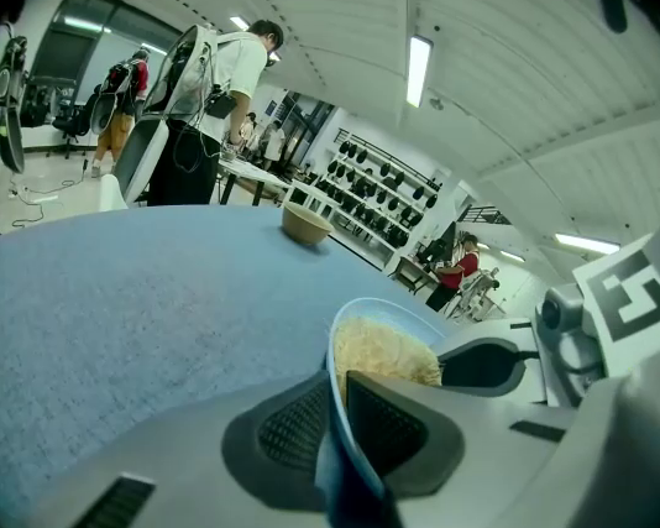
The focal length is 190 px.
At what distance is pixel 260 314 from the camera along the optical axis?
0.154 m

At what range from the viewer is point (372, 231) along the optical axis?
3186mm

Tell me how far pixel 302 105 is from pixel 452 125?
3950mm

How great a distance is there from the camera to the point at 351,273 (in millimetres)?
364

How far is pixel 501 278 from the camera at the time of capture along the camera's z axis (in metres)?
3.544

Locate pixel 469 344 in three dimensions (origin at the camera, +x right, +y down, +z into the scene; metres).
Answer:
(0.104, 0.059, 0.113)

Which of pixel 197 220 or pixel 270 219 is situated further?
pixel 270 219

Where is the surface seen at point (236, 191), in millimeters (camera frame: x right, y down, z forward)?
(-1649, -1313, 3044)

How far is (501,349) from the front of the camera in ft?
0.303

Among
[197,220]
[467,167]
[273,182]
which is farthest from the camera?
[467,167]

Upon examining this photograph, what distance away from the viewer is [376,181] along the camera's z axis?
117.44 inches

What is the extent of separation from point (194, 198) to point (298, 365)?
946 millimetres

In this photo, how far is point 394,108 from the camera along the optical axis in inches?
100.36

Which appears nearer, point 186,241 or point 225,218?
point 186,241

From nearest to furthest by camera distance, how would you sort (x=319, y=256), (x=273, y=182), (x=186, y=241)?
(x=186, y=241) → (x=319, y=256) → (x=273, y=182)

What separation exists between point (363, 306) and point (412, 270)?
2697 millimetres

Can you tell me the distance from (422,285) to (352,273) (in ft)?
8.779

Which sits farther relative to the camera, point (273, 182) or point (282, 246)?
point (273, 182)

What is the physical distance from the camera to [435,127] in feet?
8.098

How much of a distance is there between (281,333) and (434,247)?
4.213 m

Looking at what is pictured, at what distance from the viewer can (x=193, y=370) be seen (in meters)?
0.084

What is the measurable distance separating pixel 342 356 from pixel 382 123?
428.7cm

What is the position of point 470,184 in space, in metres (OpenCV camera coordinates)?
(2.557, -1.501, 2.841)
